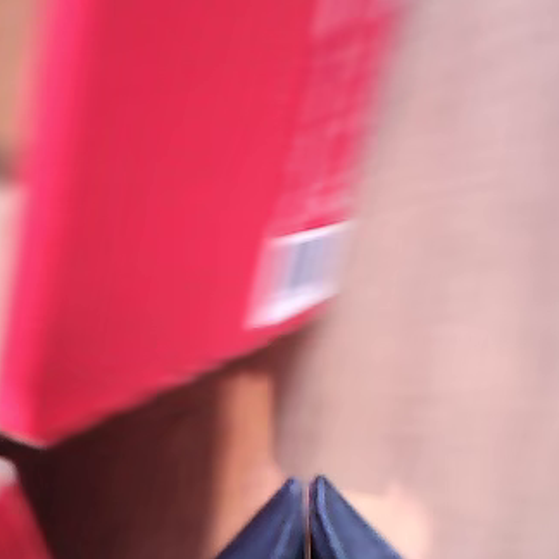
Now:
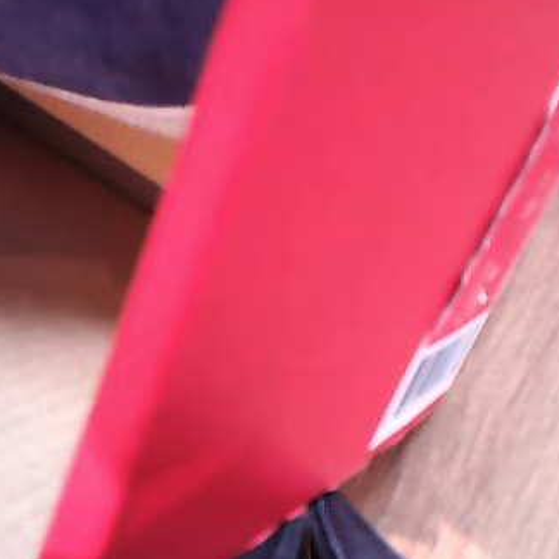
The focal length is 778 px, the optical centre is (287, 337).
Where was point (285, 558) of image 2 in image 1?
on the gripper
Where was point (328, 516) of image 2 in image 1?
on the gripper
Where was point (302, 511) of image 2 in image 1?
on the gripper
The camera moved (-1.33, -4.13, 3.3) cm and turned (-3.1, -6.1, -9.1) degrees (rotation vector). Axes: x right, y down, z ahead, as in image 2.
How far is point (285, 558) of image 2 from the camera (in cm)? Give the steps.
In image 1: it moves with the camera, so can't triangulate
Estimated depth ≈ 10.3 cm
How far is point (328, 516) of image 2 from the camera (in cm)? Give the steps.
In image 1: it moves with the camera, so can't triangulate
Estimated depth ≈ 11.4 cm
